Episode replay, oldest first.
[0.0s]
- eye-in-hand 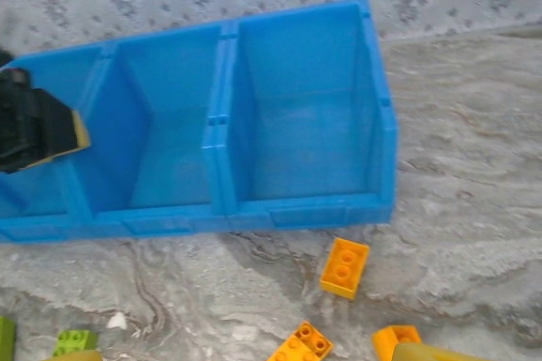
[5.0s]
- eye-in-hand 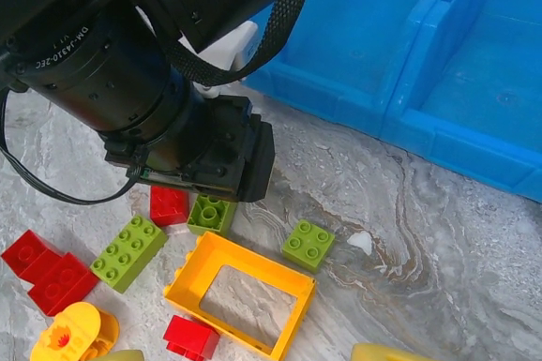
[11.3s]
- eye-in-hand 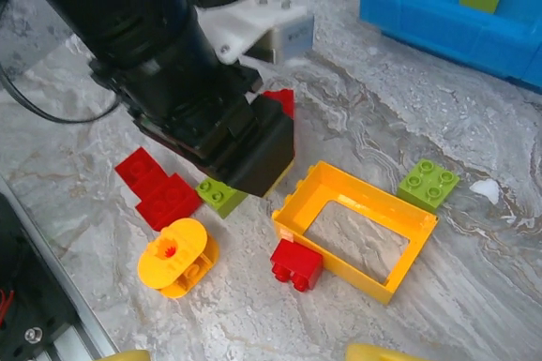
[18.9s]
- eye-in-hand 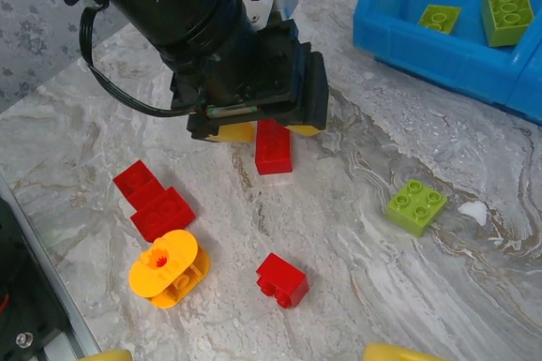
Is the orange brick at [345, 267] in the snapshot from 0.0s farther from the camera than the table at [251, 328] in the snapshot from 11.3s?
Yes
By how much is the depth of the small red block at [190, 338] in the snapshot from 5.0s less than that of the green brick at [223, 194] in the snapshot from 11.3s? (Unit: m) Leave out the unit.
0.048
